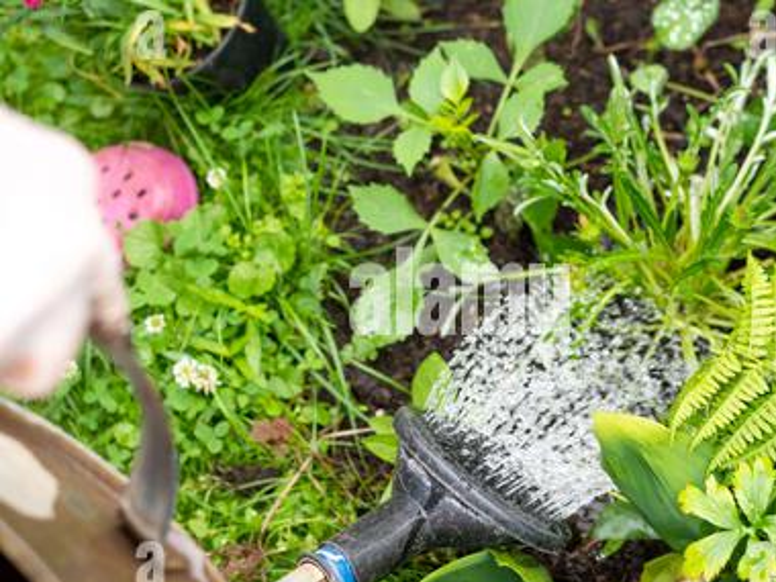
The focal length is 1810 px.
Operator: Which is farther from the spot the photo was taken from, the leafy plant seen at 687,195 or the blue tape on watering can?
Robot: the leafy plant
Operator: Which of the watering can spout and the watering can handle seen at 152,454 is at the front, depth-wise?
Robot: the watering can handle
